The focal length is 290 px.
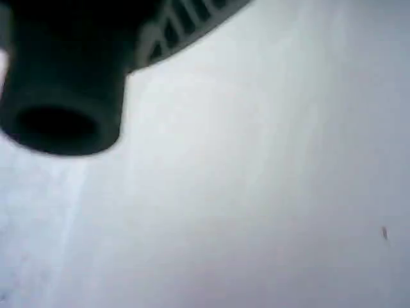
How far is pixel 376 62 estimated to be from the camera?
0.278 metres

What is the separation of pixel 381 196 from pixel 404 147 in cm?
5.1

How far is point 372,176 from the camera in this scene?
0.276 meters

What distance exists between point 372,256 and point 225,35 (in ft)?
0.817

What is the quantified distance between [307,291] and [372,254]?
7.0cm

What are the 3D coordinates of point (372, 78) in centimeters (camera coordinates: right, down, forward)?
(16.3, -6.7, 27.8)

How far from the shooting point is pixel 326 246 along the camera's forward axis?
273 mm

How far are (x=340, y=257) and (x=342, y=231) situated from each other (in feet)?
0.078

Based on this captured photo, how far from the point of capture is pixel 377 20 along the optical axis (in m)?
0.278

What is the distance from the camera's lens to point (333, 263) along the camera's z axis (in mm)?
273

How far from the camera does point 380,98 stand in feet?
0.911

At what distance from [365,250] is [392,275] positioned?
0.038 metres

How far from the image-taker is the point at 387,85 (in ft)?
0.912

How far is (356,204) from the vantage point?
0.902 feet

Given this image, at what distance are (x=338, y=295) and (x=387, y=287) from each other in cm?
4.9

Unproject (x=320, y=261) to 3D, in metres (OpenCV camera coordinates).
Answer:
(0.111, 0.104, 0.272)

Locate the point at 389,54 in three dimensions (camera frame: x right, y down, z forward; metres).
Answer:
(0.179, -0.090, 0.278)

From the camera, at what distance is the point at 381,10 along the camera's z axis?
27.8cm
